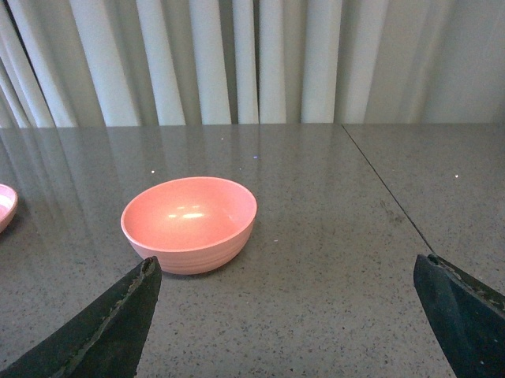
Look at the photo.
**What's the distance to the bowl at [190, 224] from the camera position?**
38.0 centimeters

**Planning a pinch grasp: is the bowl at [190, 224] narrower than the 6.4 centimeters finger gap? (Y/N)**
N

